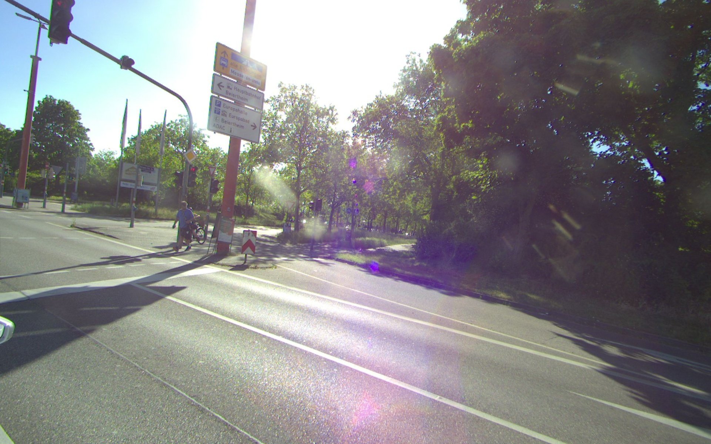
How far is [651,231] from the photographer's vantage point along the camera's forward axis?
1393 centimetres

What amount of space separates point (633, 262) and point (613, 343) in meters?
5.20

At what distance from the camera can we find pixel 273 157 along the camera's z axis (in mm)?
32904

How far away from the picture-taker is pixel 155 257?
11149 millimetres

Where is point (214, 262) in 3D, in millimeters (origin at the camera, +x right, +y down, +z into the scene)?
(-4594, 935, 11762)

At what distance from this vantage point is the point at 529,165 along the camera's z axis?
38.1ft

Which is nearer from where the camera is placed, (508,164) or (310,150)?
(508,164)

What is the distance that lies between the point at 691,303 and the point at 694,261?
242cm

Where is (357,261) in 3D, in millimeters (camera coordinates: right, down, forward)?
(32, 1298, 16446)

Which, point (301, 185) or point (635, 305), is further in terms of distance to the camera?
point (301, 185)

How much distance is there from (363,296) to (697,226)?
1577cm

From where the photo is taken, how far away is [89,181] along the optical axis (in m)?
60.3

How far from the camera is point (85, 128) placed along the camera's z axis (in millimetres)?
58021

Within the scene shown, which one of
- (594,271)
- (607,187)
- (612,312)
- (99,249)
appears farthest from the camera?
(607,187)

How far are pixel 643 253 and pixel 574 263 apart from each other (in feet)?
6.35

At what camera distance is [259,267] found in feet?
37.5

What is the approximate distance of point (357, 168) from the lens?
3274cm

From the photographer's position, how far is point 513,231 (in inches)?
617

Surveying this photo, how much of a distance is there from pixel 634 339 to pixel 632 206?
26.3ft

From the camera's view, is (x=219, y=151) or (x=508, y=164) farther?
(x=219, y=151)

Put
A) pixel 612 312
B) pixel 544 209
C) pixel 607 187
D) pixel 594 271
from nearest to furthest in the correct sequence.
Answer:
pixel 612 312 < pixel 594 271 < pixel 607 187 < pixel 544 209

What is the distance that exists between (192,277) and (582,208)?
14.7m

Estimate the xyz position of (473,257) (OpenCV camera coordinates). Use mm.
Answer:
(4969, 1039, 15641)
